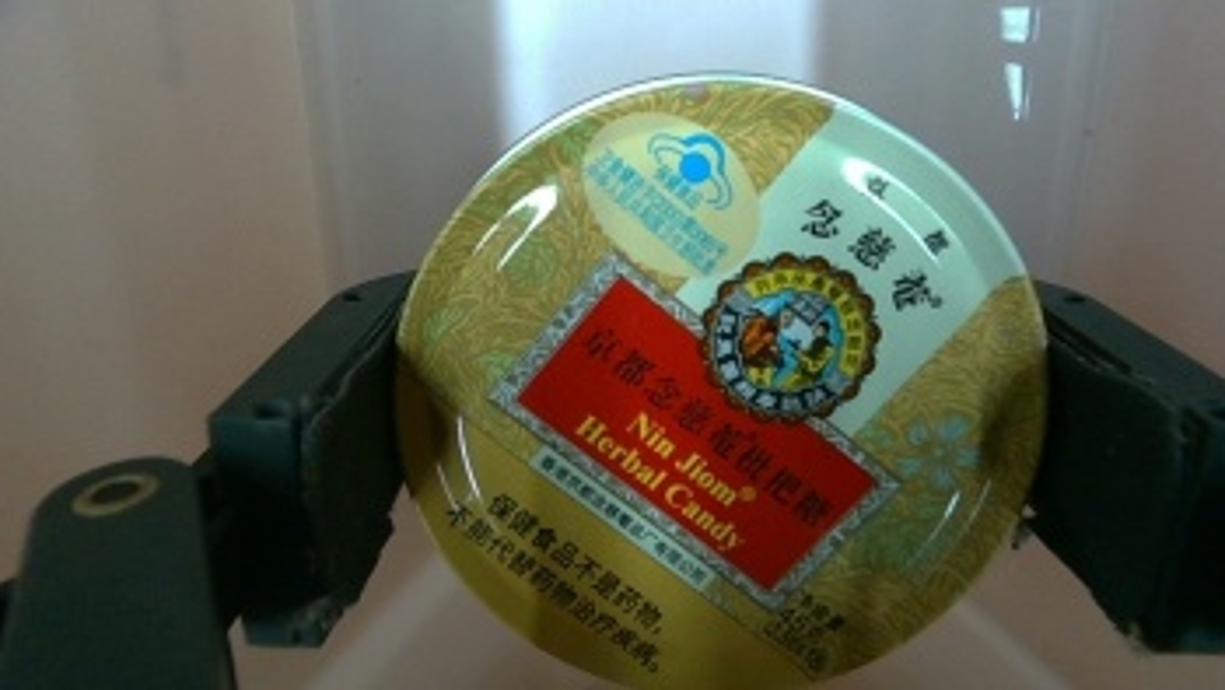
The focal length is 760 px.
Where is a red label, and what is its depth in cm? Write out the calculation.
Pixel: (754, 485)
Edges: (569, 338), (821, 539)
Apparent size = √((821 − 569)² + (539 − 338)²) = 322 px
Physical size ≈ 3.1 cm
Distance from the camera = focal length × physical size ÷ apparent size = 760 × 3.1 ÷ 322 = 7.3 cm
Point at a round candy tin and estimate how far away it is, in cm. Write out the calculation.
Pixel: (722, 373)
Edges: (400, 381), (1041, 381)
Apparent size = 1041 − 400 = 641 px
Physical size ≈ 6.0 cm
Distance from the camera = focal length × physical size ÷ apparent size = 760 × 6.0 ÷ 641 = 7.1 cm
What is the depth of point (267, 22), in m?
0.136
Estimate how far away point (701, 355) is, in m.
0.068
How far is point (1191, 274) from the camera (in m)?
0.143
